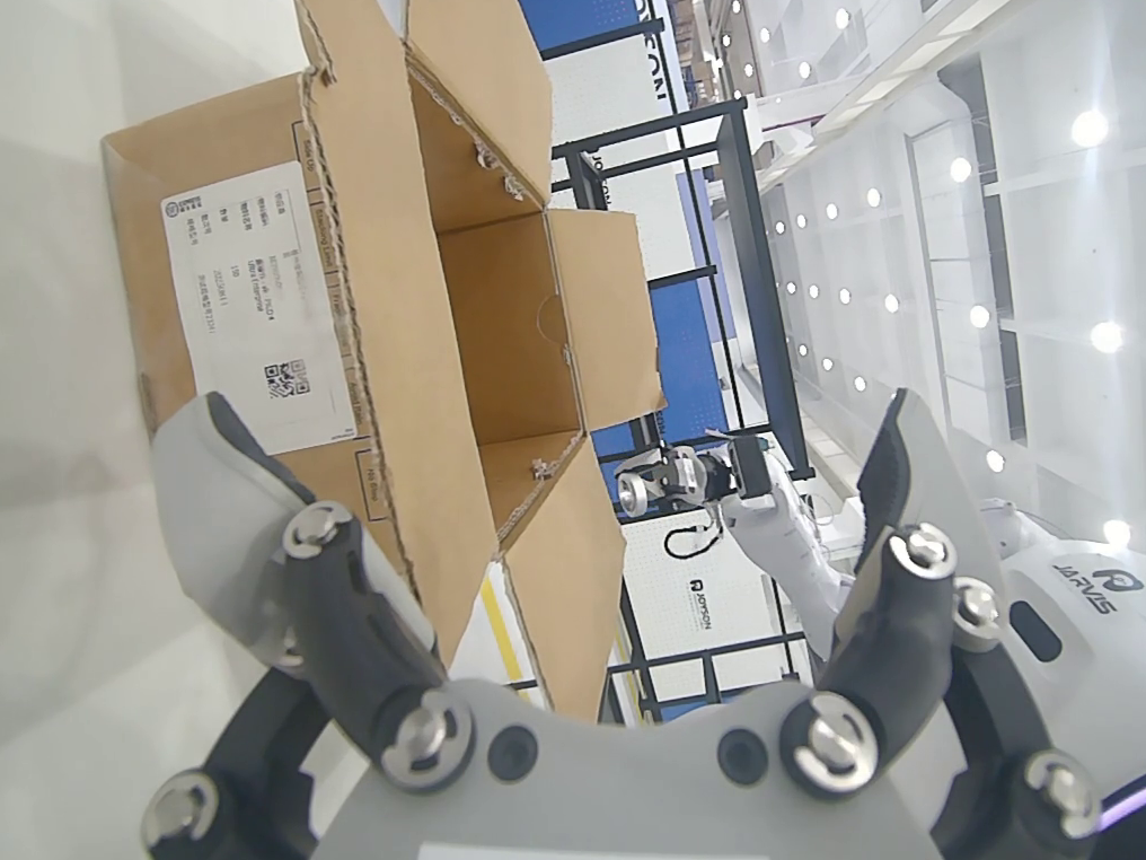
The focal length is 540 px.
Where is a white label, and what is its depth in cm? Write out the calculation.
Location: (249, 282)
Opposite edges: (228, 180), (285, 452)
Span in pixels = √((285 - 228)² + (452 - 180)²) = 278 px
Actual span ≈ 12.7 cm
Distance = focal length × actual span / span in pixels = 540 × 12.7 / 278 = 24.7 cm
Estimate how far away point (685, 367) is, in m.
3.33
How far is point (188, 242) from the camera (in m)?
0.24
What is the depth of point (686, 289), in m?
3.24
